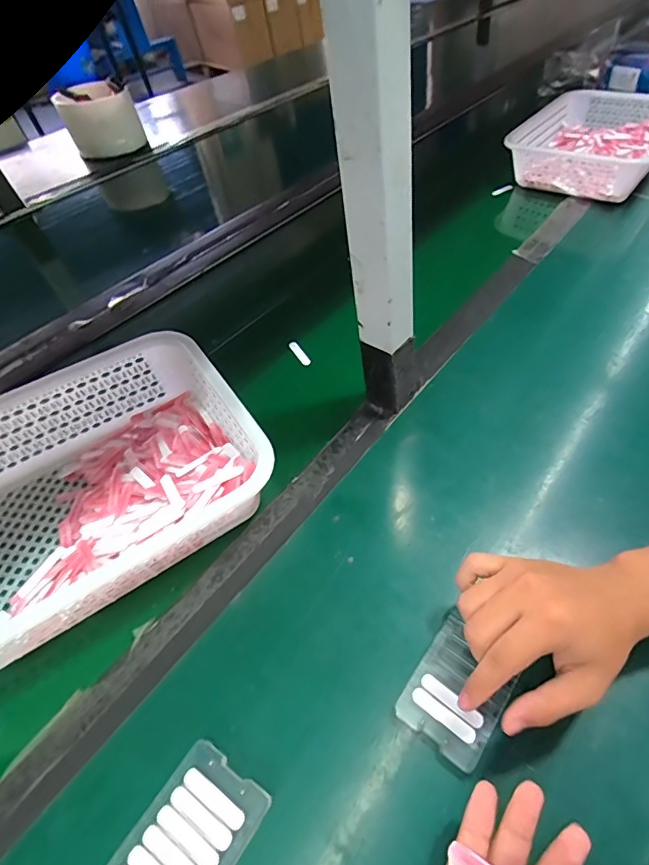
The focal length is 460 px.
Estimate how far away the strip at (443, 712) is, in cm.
34.1
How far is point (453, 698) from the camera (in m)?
0.345
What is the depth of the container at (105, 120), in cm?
108.5
